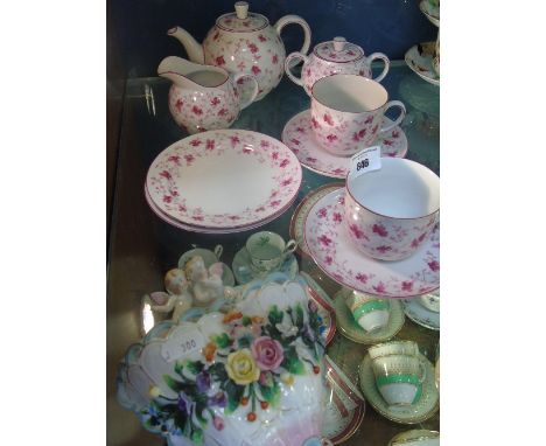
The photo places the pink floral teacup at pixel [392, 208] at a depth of 0.984 m.
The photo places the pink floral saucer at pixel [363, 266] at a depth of 0.954 m.
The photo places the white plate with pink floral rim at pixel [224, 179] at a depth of 1.052 m.
